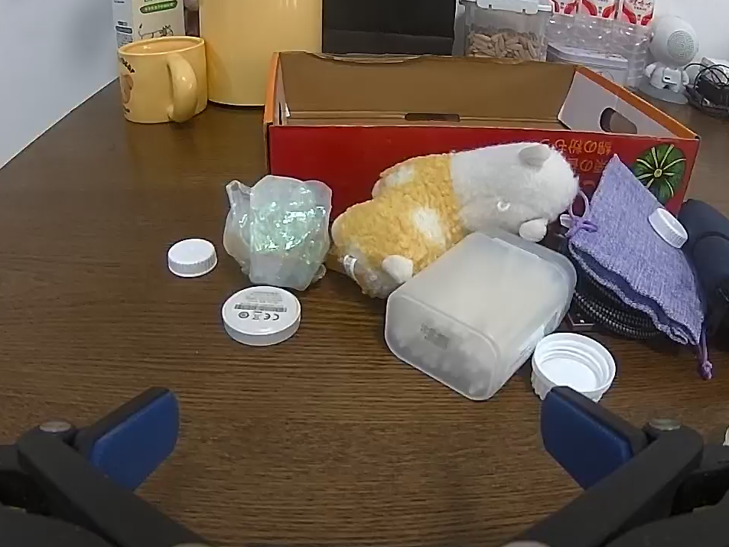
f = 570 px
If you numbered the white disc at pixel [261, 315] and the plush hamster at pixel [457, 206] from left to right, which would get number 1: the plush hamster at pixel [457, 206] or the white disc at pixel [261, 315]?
The white disc

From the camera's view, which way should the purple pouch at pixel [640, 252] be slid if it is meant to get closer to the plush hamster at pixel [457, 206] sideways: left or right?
Left

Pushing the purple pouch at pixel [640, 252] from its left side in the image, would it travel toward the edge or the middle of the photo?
The edge

